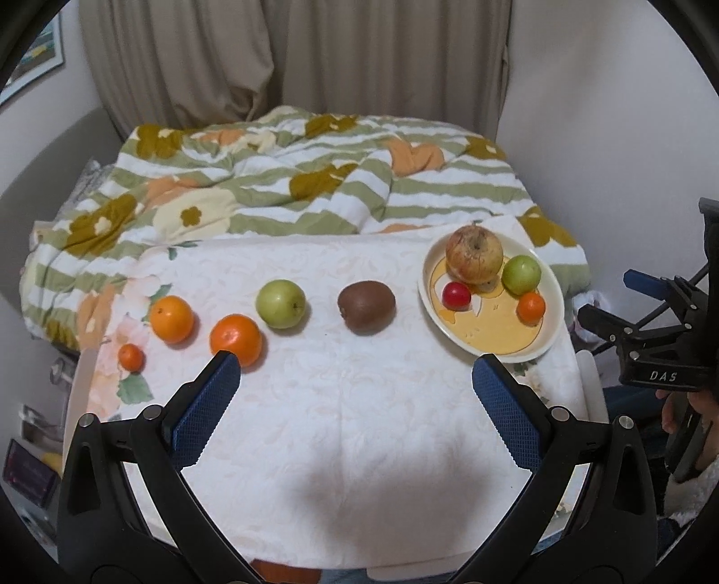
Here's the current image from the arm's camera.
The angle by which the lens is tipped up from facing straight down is 34 deg.
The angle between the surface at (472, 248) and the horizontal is 19 deg.
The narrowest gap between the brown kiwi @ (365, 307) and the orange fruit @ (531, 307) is 15.5 centimetres.
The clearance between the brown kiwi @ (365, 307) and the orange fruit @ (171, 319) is 17.7 centimetres.
